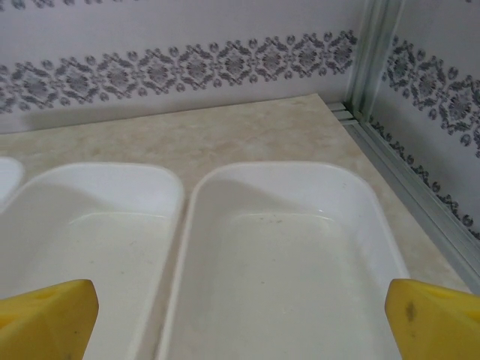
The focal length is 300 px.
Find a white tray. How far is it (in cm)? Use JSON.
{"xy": [290, 259], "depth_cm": 28.5}
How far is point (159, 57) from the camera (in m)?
0.435
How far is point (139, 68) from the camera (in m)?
0.441
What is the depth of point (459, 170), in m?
0.359
